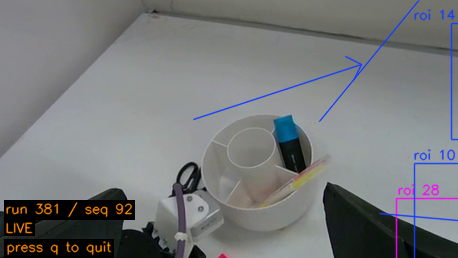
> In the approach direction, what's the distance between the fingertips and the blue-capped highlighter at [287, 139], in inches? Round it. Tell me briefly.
9 in ahead.
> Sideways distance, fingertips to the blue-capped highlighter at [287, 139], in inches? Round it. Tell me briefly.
3 in right or so.
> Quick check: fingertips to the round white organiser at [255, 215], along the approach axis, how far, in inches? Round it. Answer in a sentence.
The round white organiser at [255, 215] is 5 in ahead.
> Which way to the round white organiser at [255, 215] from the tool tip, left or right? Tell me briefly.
The round white organiser at [255, 215]? right.
